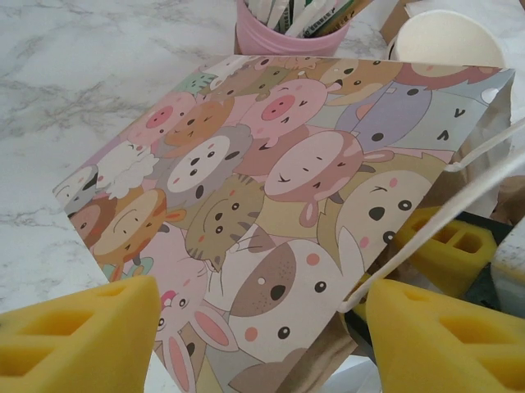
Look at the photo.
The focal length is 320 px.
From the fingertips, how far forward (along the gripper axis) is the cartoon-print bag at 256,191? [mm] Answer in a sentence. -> The along-axis distance from the fingertips to the cartoon-print bag at 256,191 works out to 93 millimeters.
